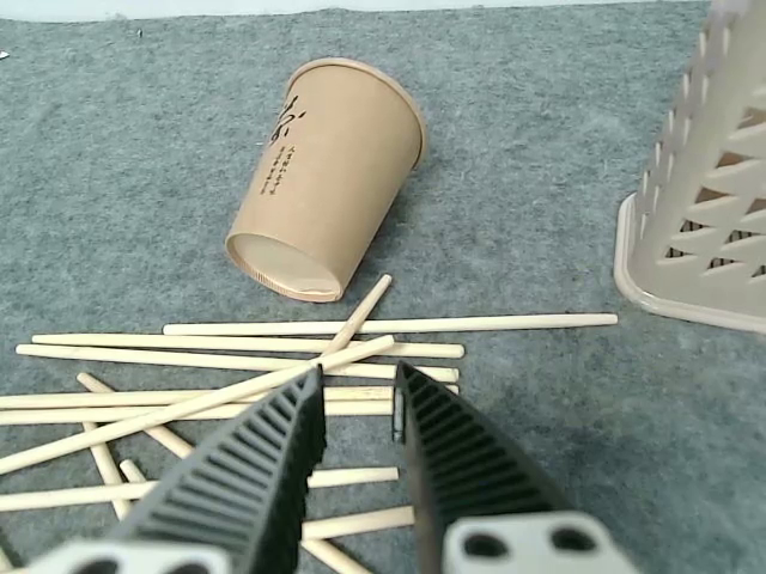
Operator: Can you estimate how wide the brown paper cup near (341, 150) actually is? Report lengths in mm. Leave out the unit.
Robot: 55
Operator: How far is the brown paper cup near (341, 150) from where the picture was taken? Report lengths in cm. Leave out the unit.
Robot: 20.9
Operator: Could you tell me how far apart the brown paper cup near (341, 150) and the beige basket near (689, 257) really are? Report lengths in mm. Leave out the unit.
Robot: 131
